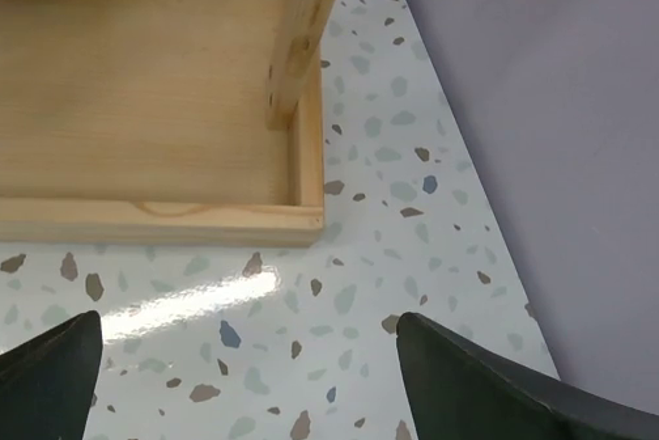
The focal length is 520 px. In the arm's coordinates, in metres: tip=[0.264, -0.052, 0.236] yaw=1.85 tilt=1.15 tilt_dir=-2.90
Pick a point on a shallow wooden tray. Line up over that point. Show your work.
Shallow wooden tray: pixel (3, 108)
Where the gripper would land: (228, 372)
Error right in the image ≈ -0.174 m
Error up in the image ≈ 0.194 m
Image right, in the arm's axes = (cos(yaw), sin(yaw)) = (cos(1.85), sin(1.85)) = (-0.276, 0.961)
Image up, in the arm's axes = (-sin(yaw), cos(yaw)) = (-0.961, -0.276)
Move = error right × image right + error up × image up = -0.174 × (-0.276, 0.961) + 0.194 × (-0.961, -0.276) = (-0.138, -0.221) m
Target = tip + move = (0.264, -0.052) + (-0.138, -0.221) = (0.126, -0.273) m
Length of the move = √((-0.138)² + (-0.221)²) = 0.261 m
Lined up before moving (within 0.02 m)? 0.261 ≥ 0.02, so no
